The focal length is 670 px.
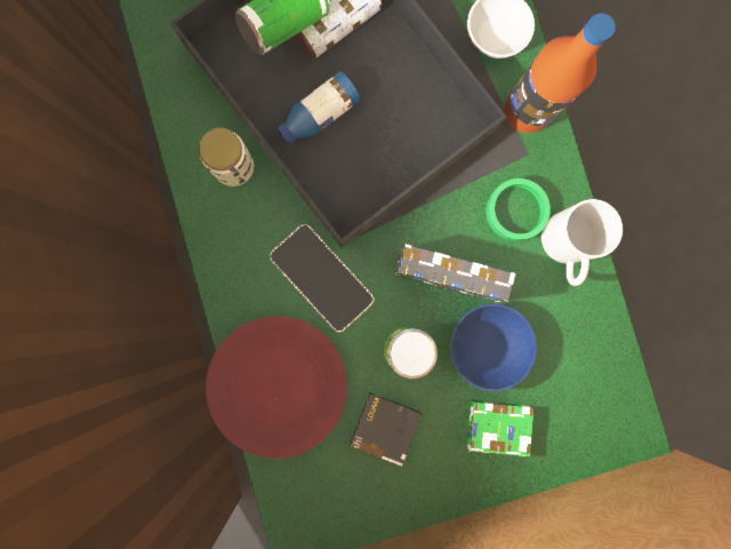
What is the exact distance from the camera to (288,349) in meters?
1.010

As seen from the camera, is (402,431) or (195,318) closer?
(402,431)

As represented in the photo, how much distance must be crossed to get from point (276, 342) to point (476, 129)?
446 millimetres

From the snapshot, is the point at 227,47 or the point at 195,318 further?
the point at 195,318

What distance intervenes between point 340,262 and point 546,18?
3.617 feet

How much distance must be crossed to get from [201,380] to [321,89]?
85.1 cm

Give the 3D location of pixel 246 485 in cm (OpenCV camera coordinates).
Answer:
(-29.4, 52.0, 166.0)

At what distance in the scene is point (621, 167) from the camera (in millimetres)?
1733

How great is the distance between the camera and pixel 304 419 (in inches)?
39.48

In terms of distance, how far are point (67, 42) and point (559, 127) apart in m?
0.930

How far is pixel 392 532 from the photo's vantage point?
1.002 meters

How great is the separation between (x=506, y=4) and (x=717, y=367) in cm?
115.9

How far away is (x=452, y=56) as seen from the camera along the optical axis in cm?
97.6

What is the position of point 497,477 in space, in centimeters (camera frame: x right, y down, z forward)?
(19.8, 30.5, 101.1)

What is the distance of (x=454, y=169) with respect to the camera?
1.036 meters

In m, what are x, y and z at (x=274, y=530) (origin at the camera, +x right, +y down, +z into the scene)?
(-0.135, 0.378, 0.998)

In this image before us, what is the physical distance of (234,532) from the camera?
1.653 meters

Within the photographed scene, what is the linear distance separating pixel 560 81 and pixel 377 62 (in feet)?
1.023

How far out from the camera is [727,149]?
5.719ft

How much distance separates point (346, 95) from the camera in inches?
38.84
